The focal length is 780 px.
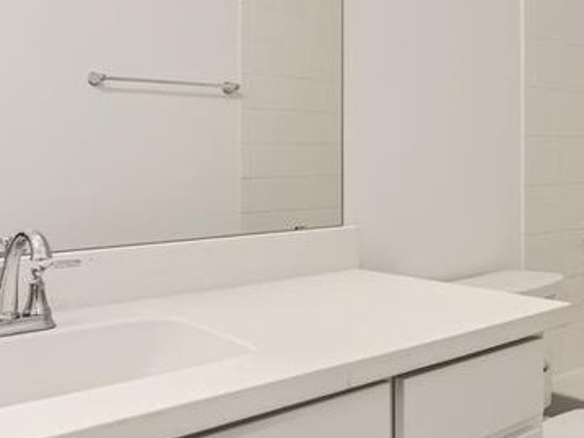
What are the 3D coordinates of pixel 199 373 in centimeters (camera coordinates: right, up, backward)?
(-10, -17, -92)

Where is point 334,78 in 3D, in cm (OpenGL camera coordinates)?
(9, 31, -167)

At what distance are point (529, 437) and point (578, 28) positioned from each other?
144cm

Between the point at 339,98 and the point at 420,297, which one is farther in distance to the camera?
the point at 339,98

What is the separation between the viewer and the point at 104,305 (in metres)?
1.32

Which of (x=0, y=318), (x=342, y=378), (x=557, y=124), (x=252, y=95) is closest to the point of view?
(x=342, y=378)

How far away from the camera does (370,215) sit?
1759mm

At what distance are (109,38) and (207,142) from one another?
0.87 ft

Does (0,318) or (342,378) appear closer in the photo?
(342,378)

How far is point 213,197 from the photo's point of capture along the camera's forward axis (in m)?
1.50

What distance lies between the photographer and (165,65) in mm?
1420

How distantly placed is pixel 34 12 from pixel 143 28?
20cm

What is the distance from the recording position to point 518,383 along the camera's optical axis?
1227mm

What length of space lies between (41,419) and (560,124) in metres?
1.81

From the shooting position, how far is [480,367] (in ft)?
3.80

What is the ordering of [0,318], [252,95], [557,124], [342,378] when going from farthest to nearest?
[557,124] > [252,95] > [0,318] > [342,378]

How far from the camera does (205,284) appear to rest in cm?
145

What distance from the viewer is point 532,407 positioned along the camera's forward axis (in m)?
1.26

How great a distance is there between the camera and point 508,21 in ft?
6.71

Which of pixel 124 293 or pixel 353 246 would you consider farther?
pixel 353 246

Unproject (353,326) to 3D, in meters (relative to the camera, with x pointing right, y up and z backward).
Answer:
(0.09, -0.15, -1.15)

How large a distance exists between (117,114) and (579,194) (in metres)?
1.50

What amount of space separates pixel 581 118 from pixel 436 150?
0.67m
